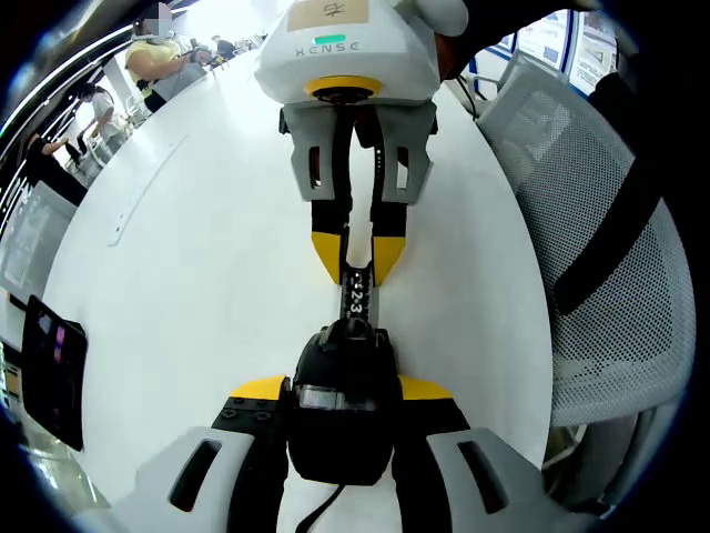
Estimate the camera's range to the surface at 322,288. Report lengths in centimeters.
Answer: Approximately 18.8 cm.
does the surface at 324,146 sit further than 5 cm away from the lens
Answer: yes
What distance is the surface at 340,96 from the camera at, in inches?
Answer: I'd say 2.6 in.
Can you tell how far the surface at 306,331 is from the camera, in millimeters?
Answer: 173 mm.
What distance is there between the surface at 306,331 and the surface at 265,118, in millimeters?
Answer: It comes to 383 mm.
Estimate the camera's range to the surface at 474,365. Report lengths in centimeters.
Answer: Its depth is about 15.0 cm.
